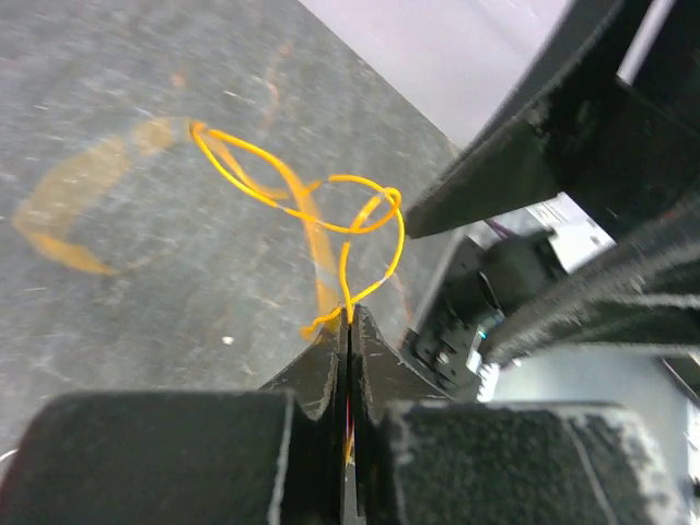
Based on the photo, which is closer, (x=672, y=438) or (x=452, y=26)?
(x=452, y=26)

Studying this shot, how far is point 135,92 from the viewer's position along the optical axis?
432 millimetres

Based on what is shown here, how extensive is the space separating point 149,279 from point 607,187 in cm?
34.5

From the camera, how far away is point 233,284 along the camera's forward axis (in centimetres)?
40.3

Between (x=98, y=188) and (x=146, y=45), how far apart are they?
0.625ft

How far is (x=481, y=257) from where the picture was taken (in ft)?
1.46

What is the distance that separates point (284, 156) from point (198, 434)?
487 mm

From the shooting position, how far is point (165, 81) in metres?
0.46

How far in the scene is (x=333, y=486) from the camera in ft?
0.21

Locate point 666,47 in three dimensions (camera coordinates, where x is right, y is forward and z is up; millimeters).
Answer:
(101, 139, 71)

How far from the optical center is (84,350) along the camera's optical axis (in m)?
0.32

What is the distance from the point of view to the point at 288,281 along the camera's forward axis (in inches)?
17.02

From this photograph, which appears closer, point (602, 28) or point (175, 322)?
point (602, 28)

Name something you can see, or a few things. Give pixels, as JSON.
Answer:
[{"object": "thin orange wire", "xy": [336, 228]}]

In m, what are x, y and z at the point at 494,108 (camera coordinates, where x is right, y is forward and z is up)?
(0.210, 0.649, 0.235)

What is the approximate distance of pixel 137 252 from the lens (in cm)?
37.2

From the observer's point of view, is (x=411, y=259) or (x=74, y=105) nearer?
(x=74, y=105)

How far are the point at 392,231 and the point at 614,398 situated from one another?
410 millimetres
